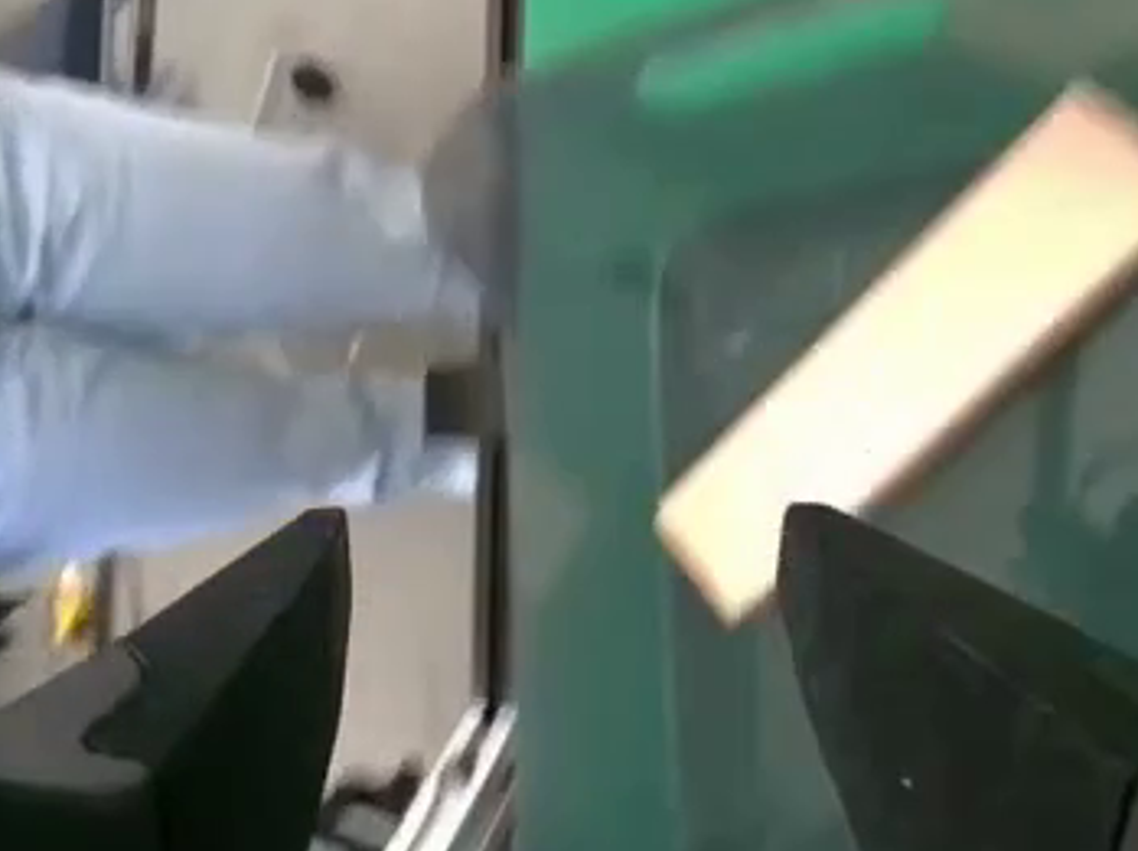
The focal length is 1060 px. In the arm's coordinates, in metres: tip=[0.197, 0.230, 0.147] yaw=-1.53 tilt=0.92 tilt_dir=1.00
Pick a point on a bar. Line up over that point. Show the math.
Bar: pixel (934, 347)
Where the gripper would land: (1051, 520)
Offset right in the image ≈ -0.014 m
Offset up in the image ≈ 0.034 m
Image right, in the arm's axes = (cos(yaw), sin(yaw)) = (cos(-1.53), sin(-1.53)) = (0.041, -0.999)
Image up, in the arm's axes = (-sin(yaw), cos(yaw)) = (0.999, 0.041)
Move = offset right × image right + offset up × image up = -0.014 × (0.041, -0.999) + 0.034 × (0.999, 0.041) = (0.033, 0.015) m
Target = tip + move = (0.197, 0.230) + (0.033, 0.015) = (0.230, 0.245) m
Length of the move = √(0.033² + 0.015²) = 0.036 m
Lined up before the move (within 0.02 m)? 0.036 ≥ 0.02, so no
